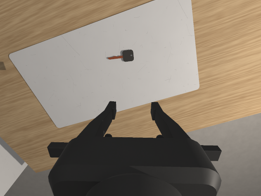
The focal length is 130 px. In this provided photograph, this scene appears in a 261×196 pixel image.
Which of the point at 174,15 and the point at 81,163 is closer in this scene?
the point at 81,163

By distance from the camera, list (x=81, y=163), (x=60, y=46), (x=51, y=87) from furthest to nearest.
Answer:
(x=51, y=87), (x=60, y=46), (x=81, y=163)

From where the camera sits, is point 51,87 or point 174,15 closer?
point 174,15

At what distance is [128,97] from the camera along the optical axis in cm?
34.0

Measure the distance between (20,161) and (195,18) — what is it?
72.8cm

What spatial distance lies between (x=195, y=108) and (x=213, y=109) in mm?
52

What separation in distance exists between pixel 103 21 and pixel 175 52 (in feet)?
0.540

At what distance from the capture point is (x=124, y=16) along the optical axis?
0.264 meters

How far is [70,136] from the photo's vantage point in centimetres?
39.5

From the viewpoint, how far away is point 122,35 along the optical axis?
0.913 ft

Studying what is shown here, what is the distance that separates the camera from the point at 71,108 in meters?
0.352

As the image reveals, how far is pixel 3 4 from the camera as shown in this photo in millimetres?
255

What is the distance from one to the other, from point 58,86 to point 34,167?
32.4cm

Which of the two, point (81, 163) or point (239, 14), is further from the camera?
point (239, 14)

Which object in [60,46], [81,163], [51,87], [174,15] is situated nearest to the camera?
[81,163]

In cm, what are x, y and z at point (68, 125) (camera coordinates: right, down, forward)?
(-17.6, 7.9, 37.8)

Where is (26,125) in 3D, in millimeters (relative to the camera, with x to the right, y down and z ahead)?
(-292, 77, 376)

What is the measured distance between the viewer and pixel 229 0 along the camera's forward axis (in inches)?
10.08

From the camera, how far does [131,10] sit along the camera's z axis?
0.851 feet

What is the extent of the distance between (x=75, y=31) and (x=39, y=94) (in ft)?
0.595

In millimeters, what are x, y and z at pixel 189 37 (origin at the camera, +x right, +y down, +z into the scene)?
(124, -128, 281)

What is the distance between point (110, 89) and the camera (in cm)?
33.0

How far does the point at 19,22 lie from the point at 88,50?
14.3 cm
